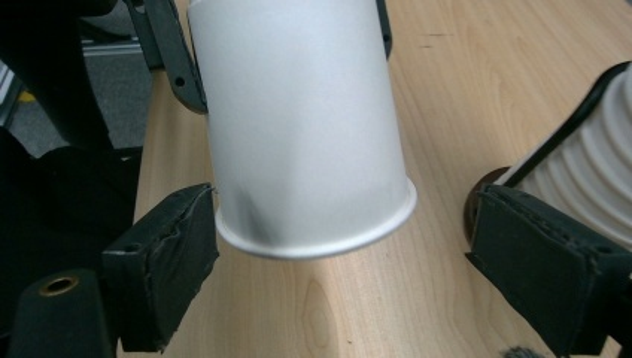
Pixel (x=418, y=84) and pixel (x=526, y=282): which one is nearer to the camera? Tell me briefly.
Going with pixel (x=526, y=282).
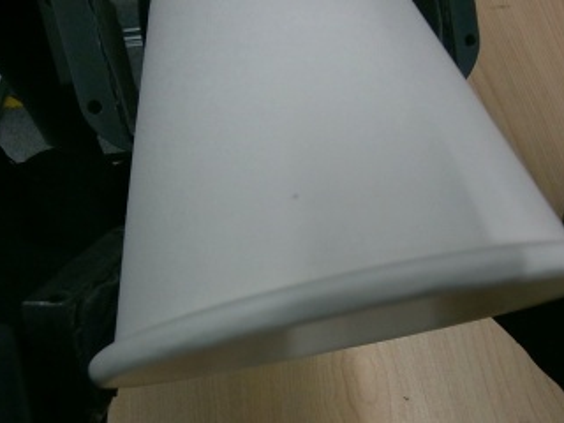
Pixel (x=203, y=263) and pixel (x=480, y=23): which one is nearer to the camera? Tell me briefly.
Going with pixel (x=203, y=263).
